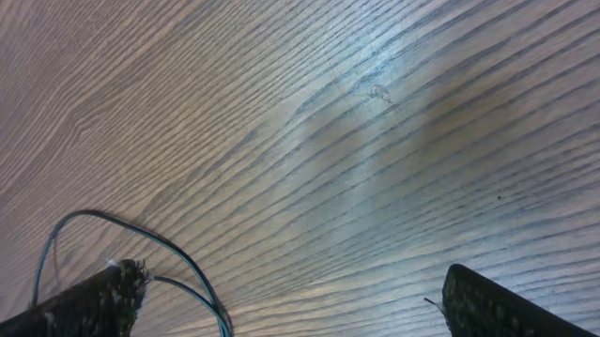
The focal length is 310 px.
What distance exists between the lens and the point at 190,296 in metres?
0.278

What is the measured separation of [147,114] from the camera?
23.8cm

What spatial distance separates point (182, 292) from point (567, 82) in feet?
1.032

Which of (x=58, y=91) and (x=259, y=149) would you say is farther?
(x=58, y=91)

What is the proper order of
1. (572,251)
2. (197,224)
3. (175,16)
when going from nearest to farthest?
(572,251), (175,16), (197,224)

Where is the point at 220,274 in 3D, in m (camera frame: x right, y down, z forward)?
(-0.068, 0.090, 0.258)

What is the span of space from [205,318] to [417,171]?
0.754 feet

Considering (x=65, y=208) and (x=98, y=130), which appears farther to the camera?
(x=65, y=208)

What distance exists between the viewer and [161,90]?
0.746 ft

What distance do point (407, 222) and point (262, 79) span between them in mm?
131

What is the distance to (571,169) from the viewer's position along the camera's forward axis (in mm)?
156

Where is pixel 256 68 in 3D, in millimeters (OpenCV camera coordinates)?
(-28, -66, 198)

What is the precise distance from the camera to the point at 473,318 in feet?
0.268

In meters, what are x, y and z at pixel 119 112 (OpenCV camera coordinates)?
(-0.148, -0.046, 0.247)

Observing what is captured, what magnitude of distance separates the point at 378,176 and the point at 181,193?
0.158 metres

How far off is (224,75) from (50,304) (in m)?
0.171

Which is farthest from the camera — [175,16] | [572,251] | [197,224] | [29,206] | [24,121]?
[29,206]

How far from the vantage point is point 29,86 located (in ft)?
0.901

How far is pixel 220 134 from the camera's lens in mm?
221

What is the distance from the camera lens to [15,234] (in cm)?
34.7

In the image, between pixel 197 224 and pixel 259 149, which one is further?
pixel 197 224

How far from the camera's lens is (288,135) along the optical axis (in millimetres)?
204

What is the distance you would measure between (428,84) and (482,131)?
3.9 centimetres
